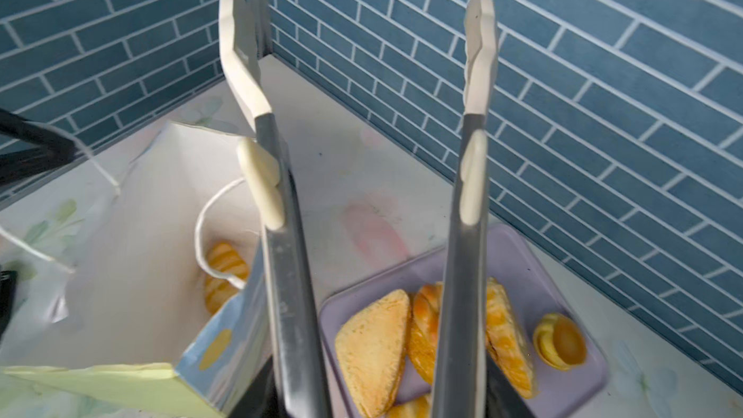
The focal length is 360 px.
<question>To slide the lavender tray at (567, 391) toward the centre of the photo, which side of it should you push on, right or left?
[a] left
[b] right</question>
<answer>[b] right</answer>
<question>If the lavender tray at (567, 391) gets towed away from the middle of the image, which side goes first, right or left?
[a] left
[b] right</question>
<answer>[b] right</answer>
